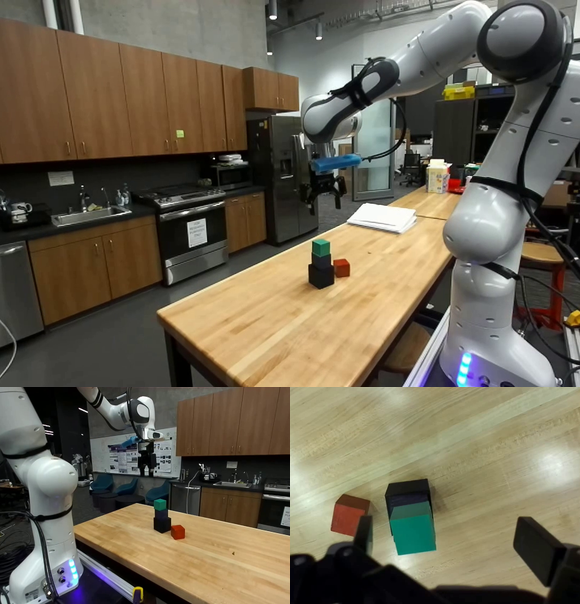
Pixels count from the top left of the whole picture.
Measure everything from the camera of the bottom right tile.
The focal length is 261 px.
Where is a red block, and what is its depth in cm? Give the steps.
Position in the image: (348, 517)
Opposite edges: (344, 534), (354, 496)
Span in pixels = sqrt((354 - 344)^2 + (534 - 496)^2) = 39 px
Physical span ≈ 6.6 cm
Depth = focal length * physical span / span in pixels = 261 * 6.6 / 39 = 44.2 cm
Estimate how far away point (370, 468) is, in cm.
44.1
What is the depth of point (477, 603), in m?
0.09
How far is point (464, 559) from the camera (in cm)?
47.9
